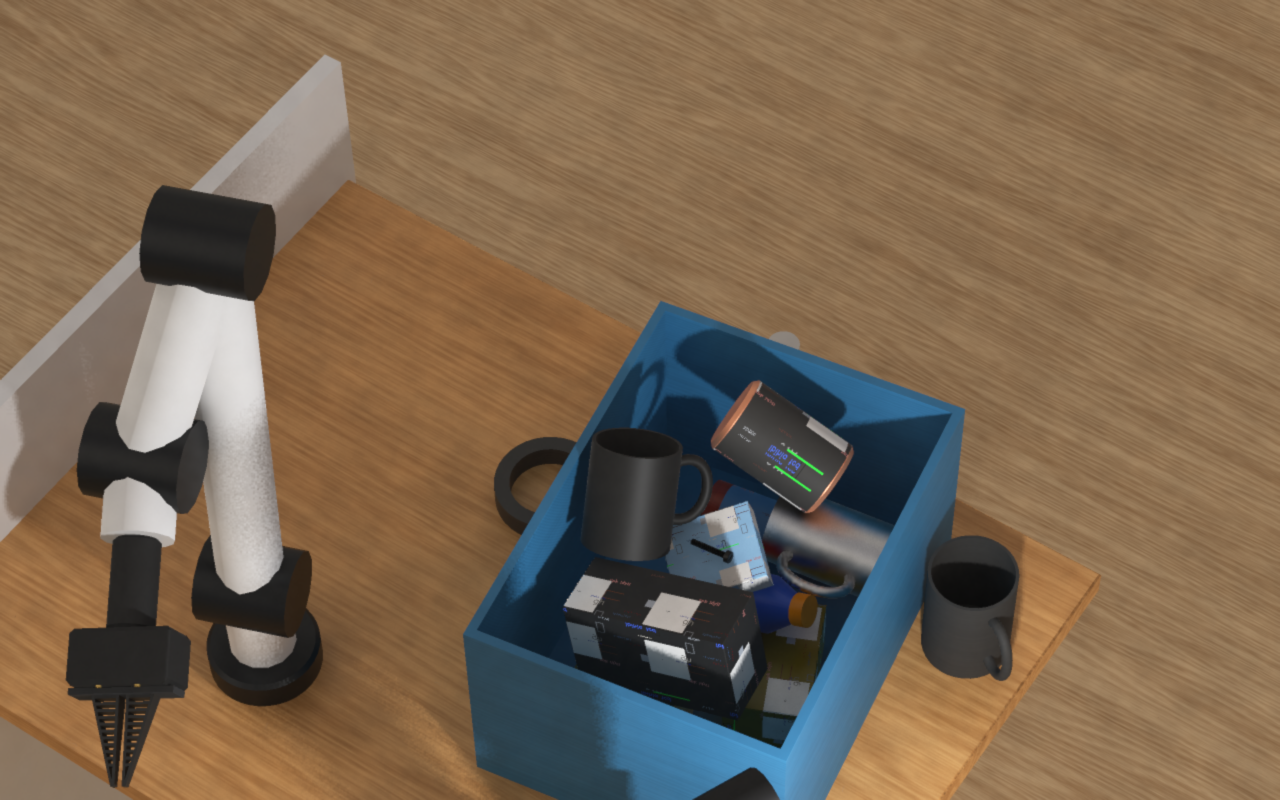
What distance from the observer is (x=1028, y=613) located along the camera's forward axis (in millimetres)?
3052

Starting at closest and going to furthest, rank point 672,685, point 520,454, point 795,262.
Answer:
point 672,685
point 520,454
point 795,262

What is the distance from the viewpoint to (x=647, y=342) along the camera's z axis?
9.763 ft

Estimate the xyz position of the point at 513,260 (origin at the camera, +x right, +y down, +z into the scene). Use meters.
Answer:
(-0.174, -0.192, 4.493)

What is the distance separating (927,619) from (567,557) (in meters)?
0.333

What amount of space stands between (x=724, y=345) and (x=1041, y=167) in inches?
66.17

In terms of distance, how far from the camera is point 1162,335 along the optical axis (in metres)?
4.398

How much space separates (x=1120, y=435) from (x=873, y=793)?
145.6cm

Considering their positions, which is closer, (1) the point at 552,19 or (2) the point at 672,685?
(2) the point at 672,685

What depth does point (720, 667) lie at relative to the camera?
9.227ft

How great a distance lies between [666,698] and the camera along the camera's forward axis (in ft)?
9.437

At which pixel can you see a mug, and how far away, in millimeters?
(970, 608), 2921 millimeters

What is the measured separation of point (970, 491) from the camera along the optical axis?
13.936ft

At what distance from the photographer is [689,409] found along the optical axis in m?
3.098

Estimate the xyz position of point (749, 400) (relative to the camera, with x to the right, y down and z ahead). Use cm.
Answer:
(9.7, 0.0, 289.8)

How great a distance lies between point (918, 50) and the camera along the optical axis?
471.8cm

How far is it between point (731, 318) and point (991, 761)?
76.0 cm

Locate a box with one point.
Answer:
[667,636]

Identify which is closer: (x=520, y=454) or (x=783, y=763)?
(x=783, y=763)
